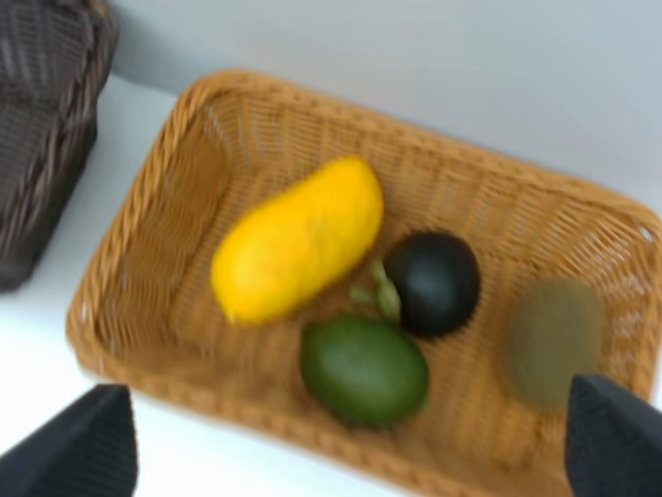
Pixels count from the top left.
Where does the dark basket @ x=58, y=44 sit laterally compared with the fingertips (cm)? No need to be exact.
17 left
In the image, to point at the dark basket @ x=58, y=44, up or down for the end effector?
up
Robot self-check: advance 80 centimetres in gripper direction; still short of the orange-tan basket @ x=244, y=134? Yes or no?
No
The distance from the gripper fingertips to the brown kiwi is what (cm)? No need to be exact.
28
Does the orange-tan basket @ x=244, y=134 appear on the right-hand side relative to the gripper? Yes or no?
No
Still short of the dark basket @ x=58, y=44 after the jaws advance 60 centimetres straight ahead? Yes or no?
No
